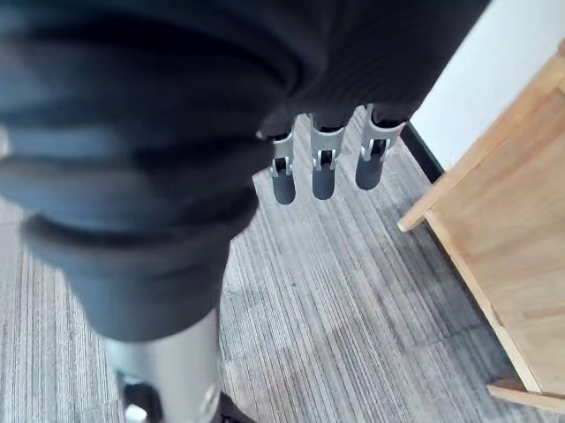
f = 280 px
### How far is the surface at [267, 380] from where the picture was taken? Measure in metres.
0.473

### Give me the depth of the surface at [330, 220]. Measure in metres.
0.598

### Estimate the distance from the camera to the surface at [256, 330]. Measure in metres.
0.504

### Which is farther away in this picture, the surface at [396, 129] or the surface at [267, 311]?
surface at [267, 311]

